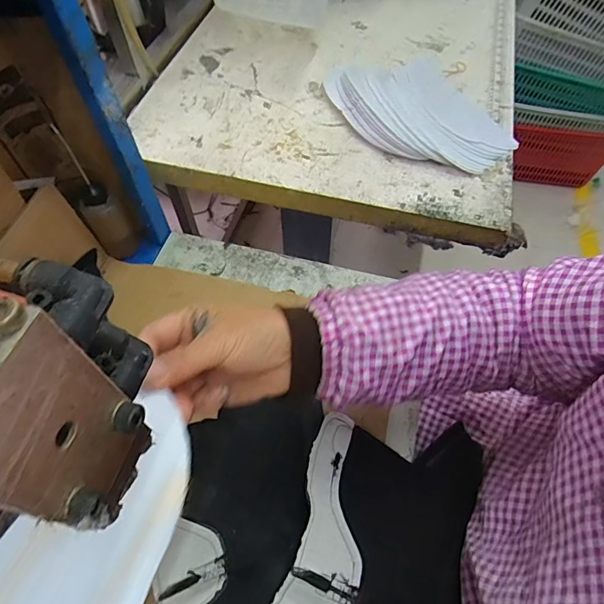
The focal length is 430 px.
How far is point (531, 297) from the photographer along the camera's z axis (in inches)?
13.48

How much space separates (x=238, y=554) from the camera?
0.360 m

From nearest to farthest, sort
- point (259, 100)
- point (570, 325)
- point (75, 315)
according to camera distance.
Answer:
1. point (75, 315)
2. point (570, 325)
3. point (259, 100)

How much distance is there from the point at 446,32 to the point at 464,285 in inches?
23.76

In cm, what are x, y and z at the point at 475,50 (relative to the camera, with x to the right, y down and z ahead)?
(28.9, -41.9, 71.6)

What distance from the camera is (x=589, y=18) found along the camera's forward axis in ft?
3.521

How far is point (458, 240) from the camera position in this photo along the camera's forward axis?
53.6cm

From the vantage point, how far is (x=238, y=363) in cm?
27.9

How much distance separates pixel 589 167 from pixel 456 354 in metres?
1.475

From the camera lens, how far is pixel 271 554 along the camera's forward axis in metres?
0.361

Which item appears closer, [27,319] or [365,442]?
[27,319]

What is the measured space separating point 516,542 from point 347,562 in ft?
0.440

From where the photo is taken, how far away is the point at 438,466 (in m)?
0.434

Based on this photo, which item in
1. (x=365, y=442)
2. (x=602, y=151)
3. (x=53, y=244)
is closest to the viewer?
(x=365, y=442)

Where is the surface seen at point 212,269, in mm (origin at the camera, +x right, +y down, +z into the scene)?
(-118, -43, 568)

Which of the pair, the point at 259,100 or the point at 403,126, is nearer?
the point at 403,126

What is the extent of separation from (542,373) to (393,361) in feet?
0.443

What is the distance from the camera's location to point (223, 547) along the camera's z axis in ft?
1.189

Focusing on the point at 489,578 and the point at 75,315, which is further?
the point at 489,578

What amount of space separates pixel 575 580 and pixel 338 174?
464 millimetres

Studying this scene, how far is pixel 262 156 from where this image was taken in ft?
1.895

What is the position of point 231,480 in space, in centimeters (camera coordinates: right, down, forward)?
(-6.5, 16.4, 39.5)

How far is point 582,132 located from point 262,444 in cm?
141.4
